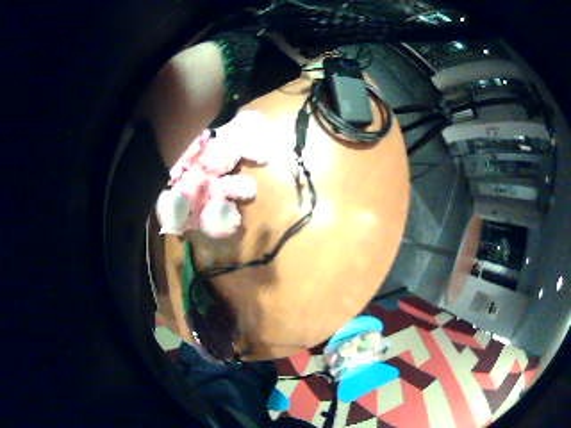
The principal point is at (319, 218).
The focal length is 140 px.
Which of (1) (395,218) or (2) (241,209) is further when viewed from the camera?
(1) (395,218)

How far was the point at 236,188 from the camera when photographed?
14.9 cm

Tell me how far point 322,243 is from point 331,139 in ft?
0.584

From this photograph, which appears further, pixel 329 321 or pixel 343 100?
pixel 329 321

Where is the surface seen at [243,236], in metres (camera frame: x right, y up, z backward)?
(-0.117, -0.027, -0.190)

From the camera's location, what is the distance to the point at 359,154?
0.740 feet

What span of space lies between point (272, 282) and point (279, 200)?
138mm

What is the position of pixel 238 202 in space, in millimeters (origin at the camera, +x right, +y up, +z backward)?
(-122, 25, -182)

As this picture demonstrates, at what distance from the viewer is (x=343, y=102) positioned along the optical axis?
16.6cm

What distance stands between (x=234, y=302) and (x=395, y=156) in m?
0.431

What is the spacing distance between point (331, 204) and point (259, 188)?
0.378ft

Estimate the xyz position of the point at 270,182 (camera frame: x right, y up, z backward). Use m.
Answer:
(-0.073, 0.053, -0.189)

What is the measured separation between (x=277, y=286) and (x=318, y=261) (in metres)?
0.084

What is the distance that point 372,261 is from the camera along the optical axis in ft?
0.860

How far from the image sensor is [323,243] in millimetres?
228

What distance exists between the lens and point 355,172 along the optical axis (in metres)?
0.228

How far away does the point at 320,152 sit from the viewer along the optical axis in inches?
8.19

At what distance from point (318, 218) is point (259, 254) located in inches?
4.38

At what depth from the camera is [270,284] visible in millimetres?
209

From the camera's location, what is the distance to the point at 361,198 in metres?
0.238
